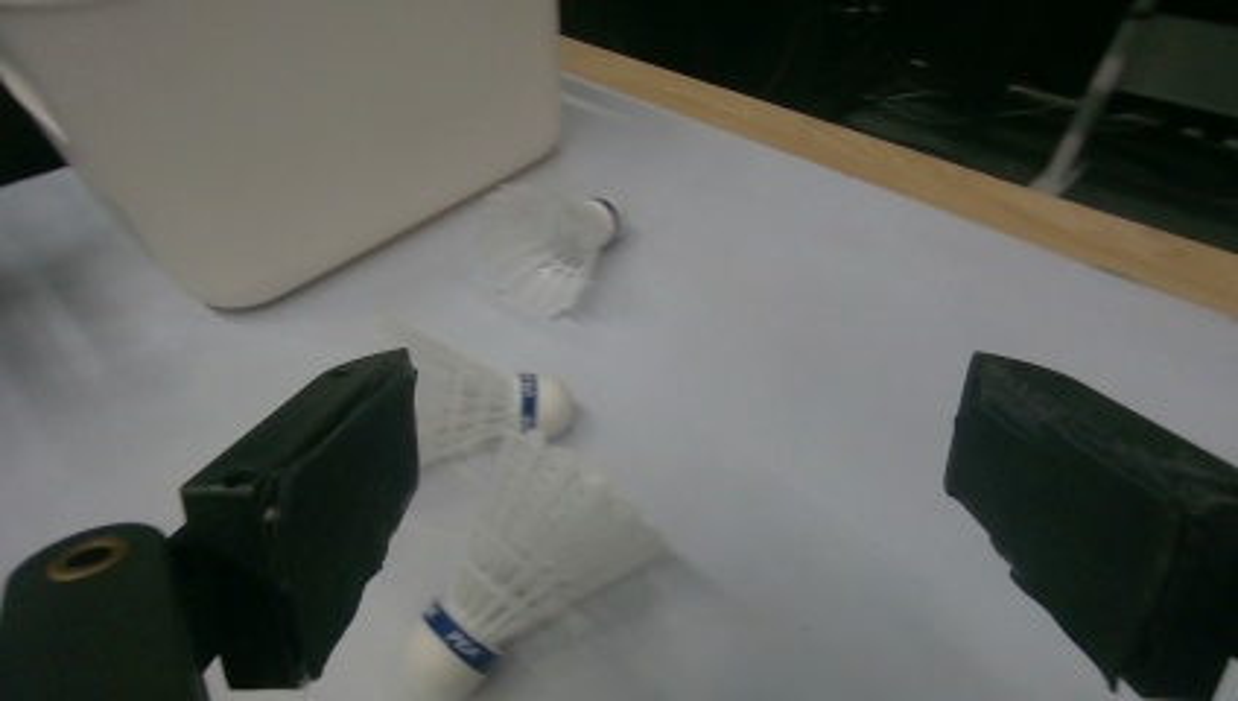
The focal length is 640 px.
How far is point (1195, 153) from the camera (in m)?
1.60
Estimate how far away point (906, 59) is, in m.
2.01
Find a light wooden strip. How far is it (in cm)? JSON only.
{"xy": [1157, 258], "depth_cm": 36.5}
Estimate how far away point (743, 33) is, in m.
1.44
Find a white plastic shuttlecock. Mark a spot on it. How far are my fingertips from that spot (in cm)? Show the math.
Where the fingertips would meet: at (668, 387), depth: about 11.2 cm
White plastic shuttlecock: at (547, 232), depth: about 33.0 cm
Forward = object depth - fingertip depth = 33.0 - 11.2 = 21.8 cm
Right of the fingertips: about -4.5 cm
Down from the fingertips: about -6.8 cm
Distance = sqrt(forward^2 + right^2 + down^2) = sqrt(21.8^2 + (-4.5)^2 + (-6.8)^2) = 23.3 cm
